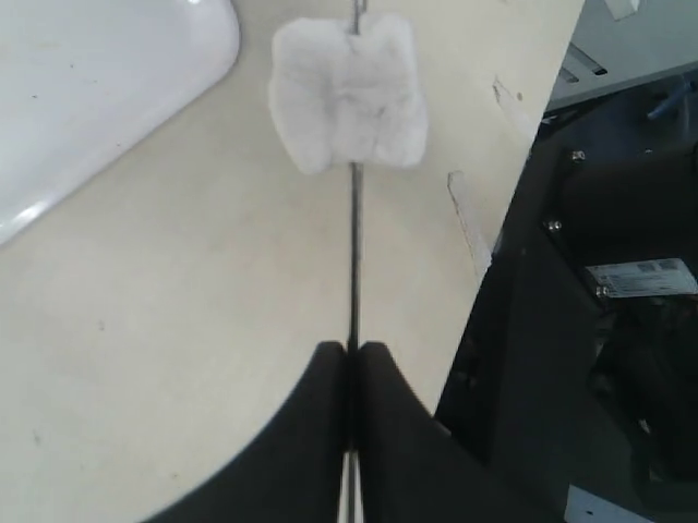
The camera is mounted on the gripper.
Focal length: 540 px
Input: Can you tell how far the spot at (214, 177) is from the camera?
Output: 23.5 cm, roughly.
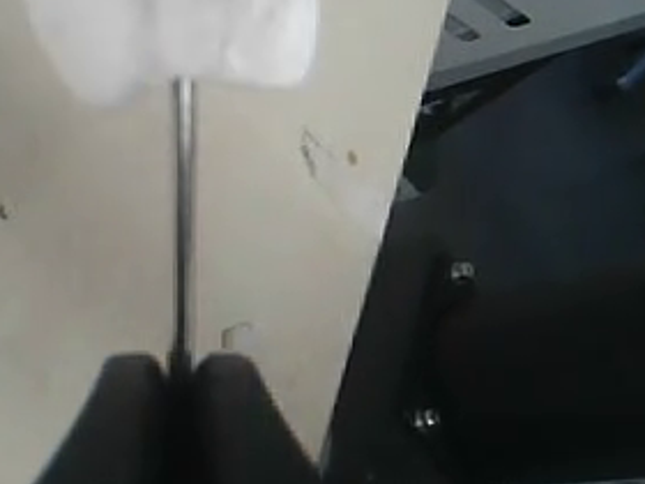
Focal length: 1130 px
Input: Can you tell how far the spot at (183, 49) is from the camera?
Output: 10.6 cm, roughly.
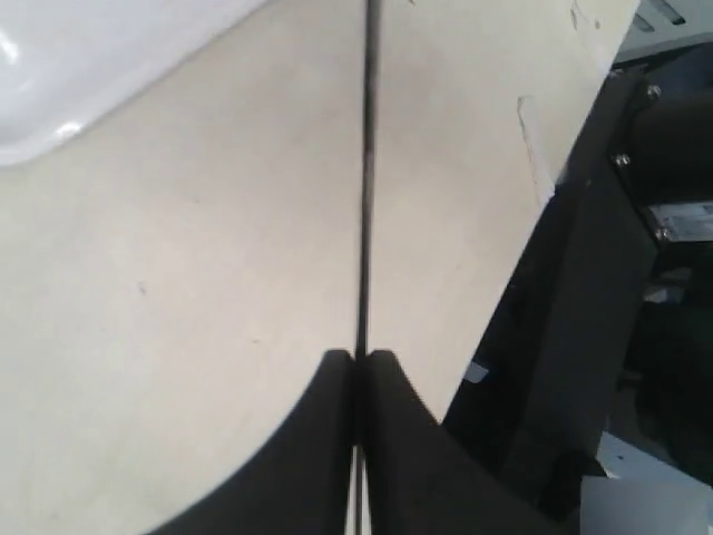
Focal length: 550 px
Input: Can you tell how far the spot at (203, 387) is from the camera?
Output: 21.2 cm, roughly.
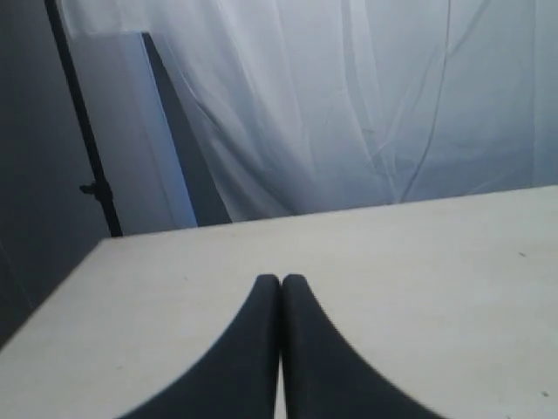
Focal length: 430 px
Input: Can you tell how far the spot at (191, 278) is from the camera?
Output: 59.9 cm, roughly.
